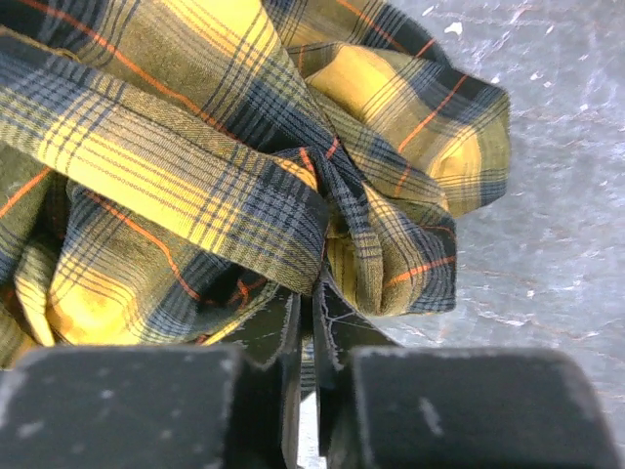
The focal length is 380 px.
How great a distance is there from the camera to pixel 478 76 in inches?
10.50

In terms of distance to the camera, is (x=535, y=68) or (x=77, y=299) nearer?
(x=77, y=299)

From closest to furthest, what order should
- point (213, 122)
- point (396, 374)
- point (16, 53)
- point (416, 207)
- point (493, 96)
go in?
point (396, 374) → point (16, 53) → point (213, 122) → point (416, 207) → point (493, 96)

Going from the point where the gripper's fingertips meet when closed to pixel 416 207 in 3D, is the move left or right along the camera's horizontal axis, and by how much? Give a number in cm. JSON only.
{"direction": "right", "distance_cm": 5.6}

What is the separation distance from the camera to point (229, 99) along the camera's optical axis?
5.55 inches

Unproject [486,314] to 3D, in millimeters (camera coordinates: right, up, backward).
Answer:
(129, -58, -281)

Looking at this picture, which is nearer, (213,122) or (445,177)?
(213,122)

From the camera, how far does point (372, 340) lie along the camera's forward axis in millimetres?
80

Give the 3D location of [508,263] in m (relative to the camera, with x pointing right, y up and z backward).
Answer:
(0.143, -0.020, -0.277)

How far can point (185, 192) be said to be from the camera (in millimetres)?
111

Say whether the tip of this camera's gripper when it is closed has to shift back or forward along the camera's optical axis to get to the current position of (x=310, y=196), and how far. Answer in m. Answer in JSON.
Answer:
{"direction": "back", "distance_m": 0.026}

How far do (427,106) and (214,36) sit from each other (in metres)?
0.143

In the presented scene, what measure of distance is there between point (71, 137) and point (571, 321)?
32.2 centimetres

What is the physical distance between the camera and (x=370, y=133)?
0.640 ft

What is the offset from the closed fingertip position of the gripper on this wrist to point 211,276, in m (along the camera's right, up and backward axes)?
(-0.042, -0.001, -0.016)

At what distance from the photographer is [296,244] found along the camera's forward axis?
11.8 cm

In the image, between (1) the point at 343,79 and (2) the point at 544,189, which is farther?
(2) the point at 544,189

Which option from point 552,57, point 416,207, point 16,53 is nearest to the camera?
point 16,53

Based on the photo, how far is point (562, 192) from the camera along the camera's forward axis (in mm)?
269

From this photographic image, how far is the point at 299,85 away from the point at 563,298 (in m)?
0.253

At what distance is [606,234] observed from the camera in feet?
0.883

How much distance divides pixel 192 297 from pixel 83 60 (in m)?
0.099

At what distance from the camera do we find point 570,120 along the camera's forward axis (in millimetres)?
264

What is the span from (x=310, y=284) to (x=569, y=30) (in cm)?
27.4

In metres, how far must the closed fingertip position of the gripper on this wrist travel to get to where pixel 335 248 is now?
0.016

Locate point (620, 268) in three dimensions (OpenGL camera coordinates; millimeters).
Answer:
(221, -23, -270)

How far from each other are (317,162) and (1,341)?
181 mm
